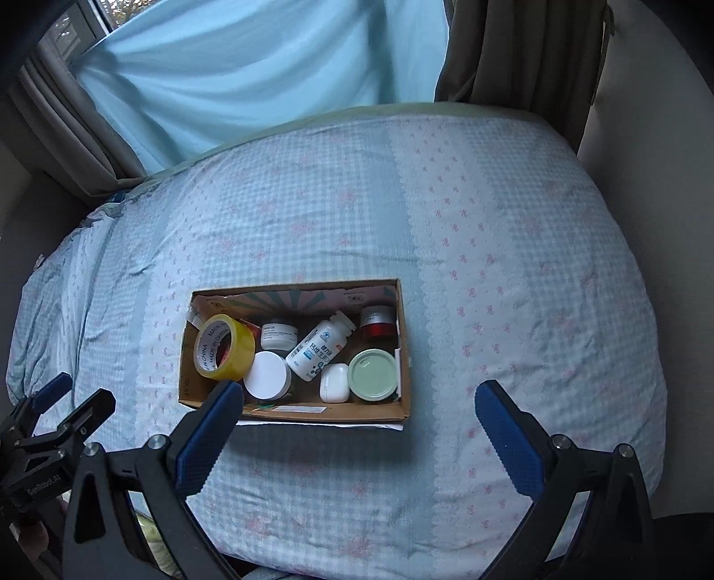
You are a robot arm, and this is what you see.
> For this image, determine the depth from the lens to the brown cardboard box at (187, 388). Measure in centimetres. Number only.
32.0
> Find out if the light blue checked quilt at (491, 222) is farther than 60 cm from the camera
no
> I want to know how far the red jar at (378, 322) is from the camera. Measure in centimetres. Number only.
35.1
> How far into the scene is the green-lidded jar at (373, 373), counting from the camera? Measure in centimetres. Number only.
33.8
